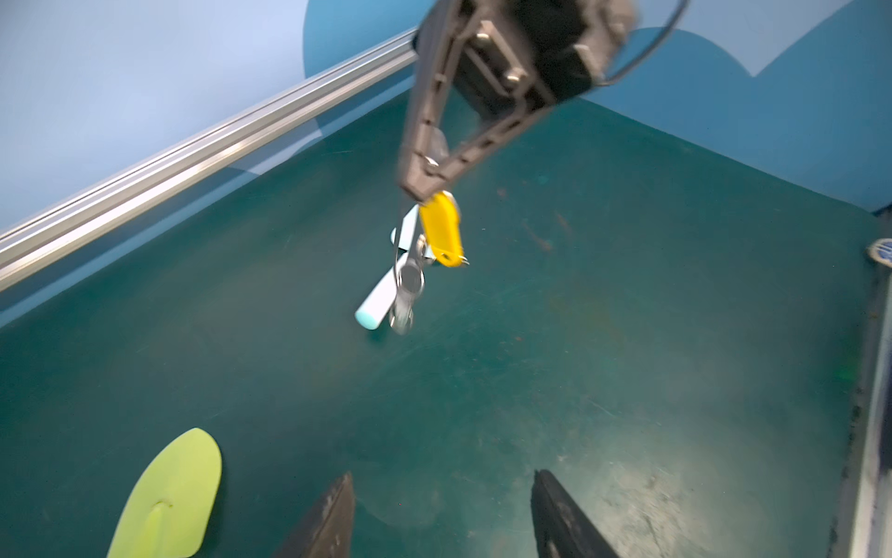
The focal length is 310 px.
Is the pale blue trowel to the left or right of the gripper in the image?
[1] left
[2] right
Answer: [1] left
Do the gripper's fingertips sit more than 26 cm away from the yellow tag, measured in a straight line?
[1] No
[2] Yes
Answer: [1] No
The pale blue trowel is the goal; which way does the yellow tag move relative to the camera: farther or closer?
[1] farther
[2] closer
Answer: [1] farther
